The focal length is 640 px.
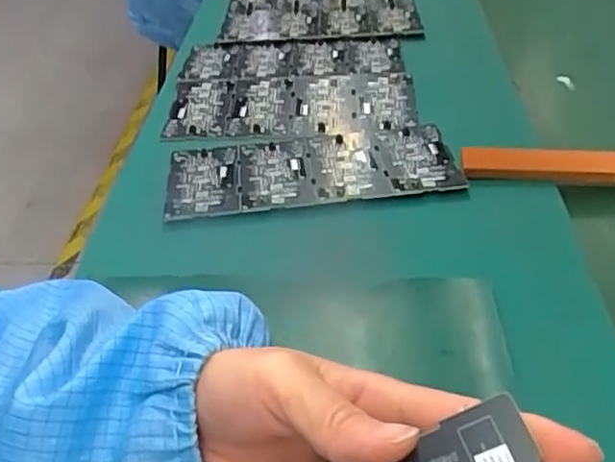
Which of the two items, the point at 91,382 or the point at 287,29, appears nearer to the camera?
the point at 91,382

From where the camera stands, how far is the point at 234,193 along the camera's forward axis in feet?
1.59

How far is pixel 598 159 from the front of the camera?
0.49 metres

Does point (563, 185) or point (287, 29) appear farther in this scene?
point (287, 29)

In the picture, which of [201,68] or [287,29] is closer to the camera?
[201,68]

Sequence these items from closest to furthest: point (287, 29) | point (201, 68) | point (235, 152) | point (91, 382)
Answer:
point (91, 382), point (235, 152), point (201, 68), point (287, 29)

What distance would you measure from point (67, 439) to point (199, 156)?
1.121 ft

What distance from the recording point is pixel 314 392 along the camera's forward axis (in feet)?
0.67

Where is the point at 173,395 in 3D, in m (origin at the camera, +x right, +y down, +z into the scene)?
(-0.048, 0.059, 0.226)

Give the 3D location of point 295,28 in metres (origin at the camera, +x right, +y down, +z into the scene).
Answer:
(-0.014, -0.231, 0.740)

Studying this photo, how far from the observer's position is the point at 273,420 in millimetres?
208

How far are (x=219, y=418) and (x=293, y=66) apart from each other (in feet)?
1.65

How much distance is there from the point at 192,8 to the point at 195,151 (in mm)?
1247

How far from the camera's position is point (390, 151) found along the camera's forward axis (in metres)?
0.52

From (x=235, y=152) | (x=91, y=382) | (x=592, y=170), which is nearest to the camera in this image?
(x=91, y=382)

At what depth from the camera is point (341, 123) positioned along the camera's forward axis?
1.856ft

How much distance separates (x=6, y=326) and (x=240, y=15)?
0.60m

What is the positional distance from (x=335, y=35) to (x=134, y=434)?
1.928ft

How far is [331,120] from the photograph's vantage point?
57.1cm

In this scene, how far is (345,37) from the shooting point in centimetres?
71.9

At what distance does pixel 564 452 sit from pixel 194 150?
427mm

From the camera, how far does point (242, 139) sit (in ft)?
1.83

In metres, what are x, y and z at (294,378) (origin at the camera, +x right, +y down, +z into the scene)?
(-0.004, 0.049, 0.208)
